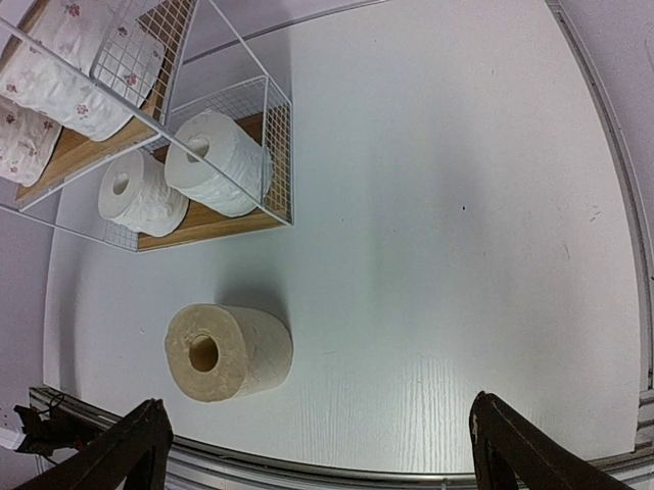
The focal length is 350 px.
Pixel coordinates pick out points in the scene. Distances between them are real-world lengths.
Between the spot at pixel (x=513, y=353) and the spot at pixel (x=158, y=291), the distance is 51.1 cm.
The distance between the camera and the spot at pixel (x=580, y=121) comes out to 35.0 cm.
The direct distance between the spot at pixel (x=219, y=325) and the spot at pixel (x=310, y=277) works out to 13.6 cm.
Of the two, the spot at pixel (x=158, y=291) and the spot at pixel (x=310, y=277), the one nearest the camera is the spot at pixel (x=310, y=277).
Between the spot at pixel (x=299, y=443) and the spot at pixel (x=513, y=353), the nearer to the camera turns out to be the spot at pixel (x=513, y=353).
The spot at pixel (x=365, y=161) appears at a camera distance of 44.4 cm.
